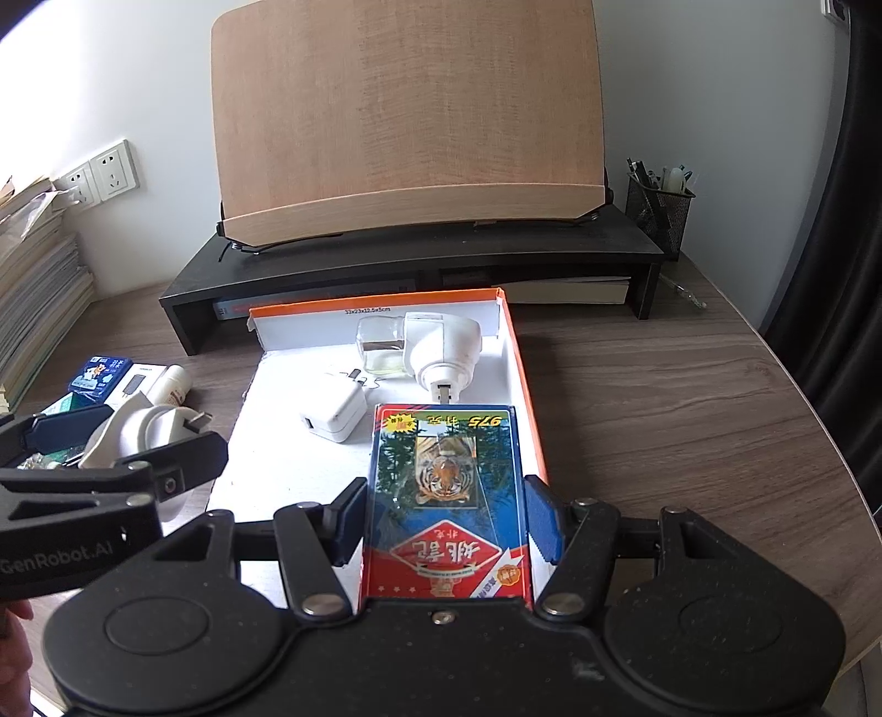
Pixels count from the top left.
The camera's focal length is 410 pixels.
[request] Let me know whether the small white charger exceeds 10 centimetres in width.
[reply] No.
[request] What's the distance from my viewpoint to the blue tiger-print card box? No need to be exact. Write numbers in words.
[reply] Thirteen centimetres.
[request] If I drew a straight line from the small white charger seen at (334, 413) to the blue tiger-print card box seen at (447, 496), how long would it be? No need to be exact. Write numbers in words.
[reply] Sixteen centimetres.
